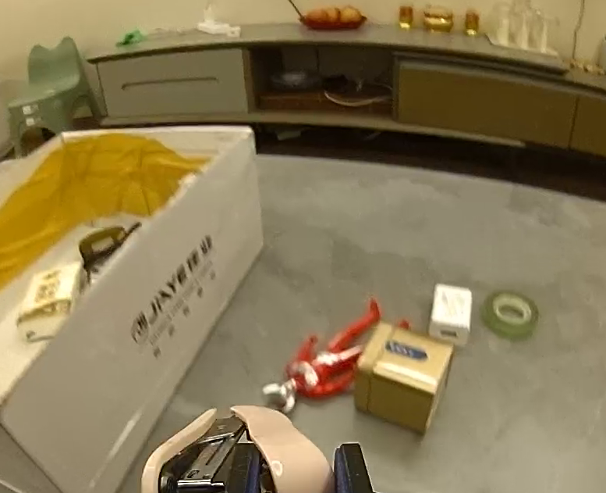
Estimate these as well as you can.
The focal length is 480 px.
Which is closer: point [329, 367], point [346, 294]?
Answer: point [329, 367]
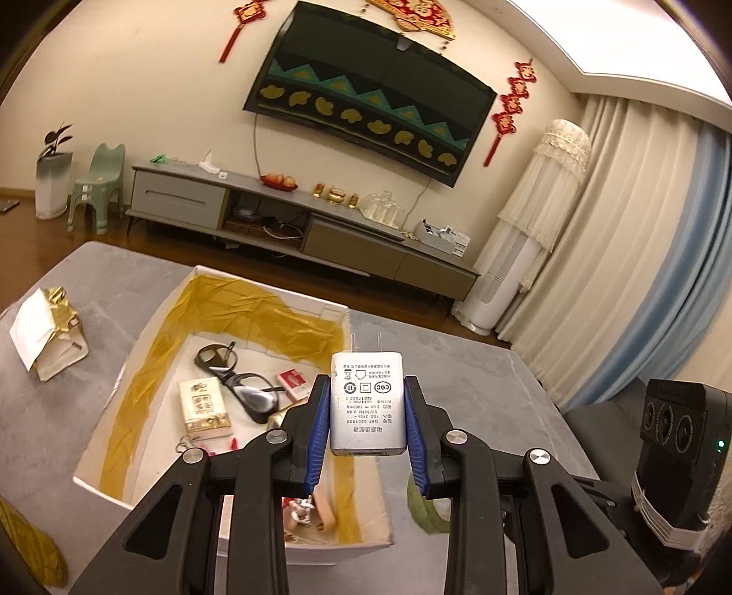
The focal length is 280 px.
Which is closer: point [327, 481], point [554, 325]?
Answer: point [327, 481]
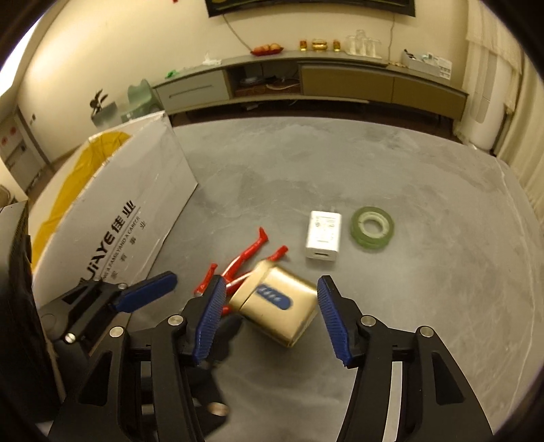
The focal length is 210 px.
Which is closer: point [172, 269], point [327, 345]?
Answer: point [327, 345]
